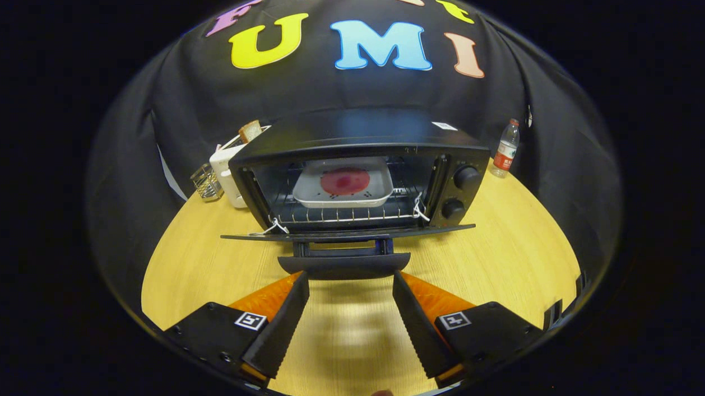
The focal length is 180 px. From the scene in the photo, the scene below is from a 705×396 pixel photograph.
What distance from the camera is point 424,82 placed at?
0.500m

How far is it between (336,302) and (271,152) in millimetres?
220

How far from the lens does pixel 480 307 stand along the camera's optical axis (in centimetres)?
5.8

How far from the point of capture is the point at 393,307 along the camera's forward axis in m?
0.189

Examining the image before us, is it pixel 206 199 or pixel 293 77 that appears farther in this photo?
pixel 293 77

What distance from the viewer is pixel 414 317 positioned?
78 mm

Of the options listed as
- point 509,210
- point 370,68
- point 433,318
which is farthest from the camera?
point 370,68

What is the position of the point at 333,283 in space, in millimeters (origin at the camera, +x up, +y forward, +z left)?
(-137, 227, 28)

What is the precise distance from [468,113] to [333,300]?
86.7cm

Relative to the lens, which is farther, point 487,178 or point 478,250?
point 487,178

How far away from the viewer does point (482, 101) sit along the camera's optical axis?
1.724 ft

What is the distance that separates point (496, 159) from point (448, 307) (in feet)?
1.872

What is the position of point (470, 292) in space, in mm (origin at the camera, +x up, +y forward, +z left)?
(-159, 186, -174)

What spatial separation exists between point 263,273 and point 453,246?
315 mm

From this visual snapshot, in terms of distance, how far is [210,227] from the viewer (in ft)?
1.039

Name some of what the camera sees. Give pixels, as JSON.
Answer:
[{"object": "water bottle", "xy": [506, 148]}, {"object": "wooden table", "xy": [508, 254]}, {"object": "small wire basket", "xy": [206, 182]}, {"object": "white toaster", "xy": [226, 170]}, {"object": "black toaster oven", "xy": [358, 181]}]

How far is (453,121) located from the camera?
1.989ft

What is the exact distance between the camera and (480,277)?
20.2 centimetres
